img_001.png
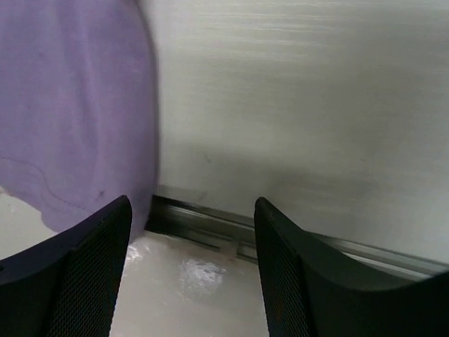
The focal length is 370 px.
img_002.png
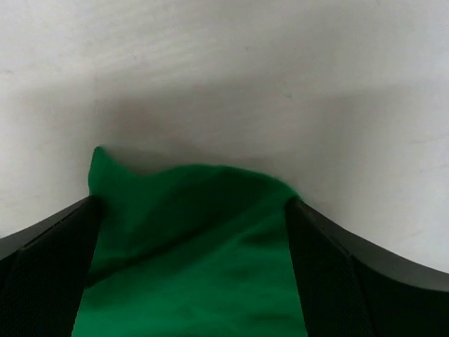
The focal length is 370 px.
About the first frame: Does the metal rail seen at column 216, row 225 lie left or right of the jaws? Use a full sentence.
Aligning the TCP with the metal rail seen at column 216, row 225 requires a shift to the right.
